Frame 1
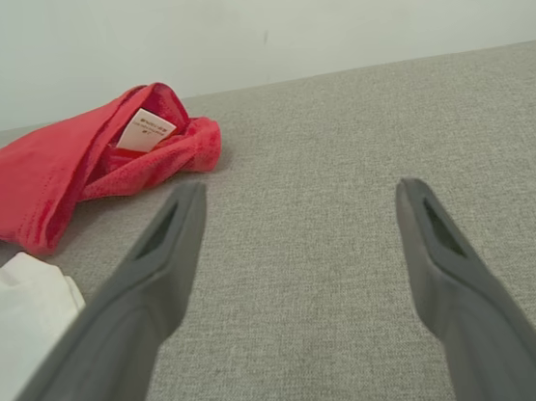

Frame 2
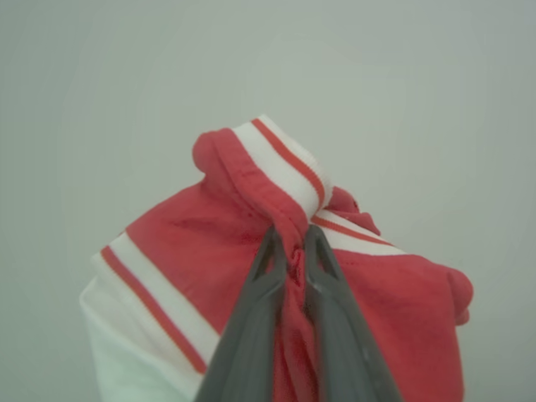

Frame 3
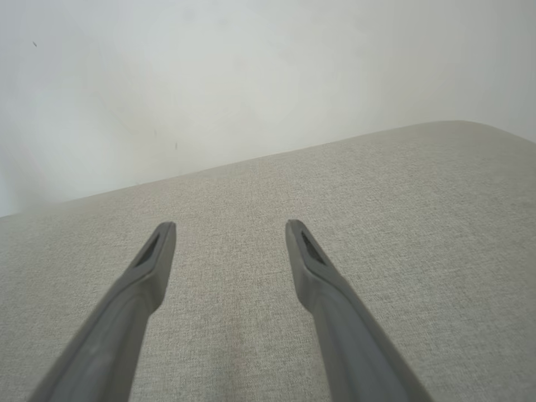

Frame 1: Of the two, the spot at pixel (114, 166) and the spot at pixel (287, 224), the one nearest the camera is the spot at pixel (287, 224).
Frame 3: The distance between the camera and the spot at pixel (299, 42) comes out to 512 millimeters.
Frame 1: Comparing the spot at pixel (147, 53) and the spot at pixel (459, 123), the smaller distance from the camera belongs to the spot at pixel (459, 123).
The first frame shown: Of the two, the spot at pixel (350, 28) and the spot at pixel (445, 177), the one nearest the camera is the spot at pixel (445, 177).
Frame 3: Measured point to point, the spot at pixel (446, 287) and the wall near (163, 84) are 540 millimeters apart.
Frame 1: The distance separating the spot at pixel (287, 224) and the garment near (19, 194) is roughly 159 millimeters.
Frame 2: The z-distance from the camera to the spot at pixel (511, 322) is 470 millimeters.
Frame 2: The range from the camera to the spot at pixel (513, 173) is 457 millimeters.
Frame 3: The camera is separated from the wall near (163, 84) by 520 millimeters.
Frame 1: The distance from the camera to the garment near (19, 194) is 290 millimeters.
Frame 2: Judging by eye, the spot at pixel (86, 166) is 445 millimeters from the camera.
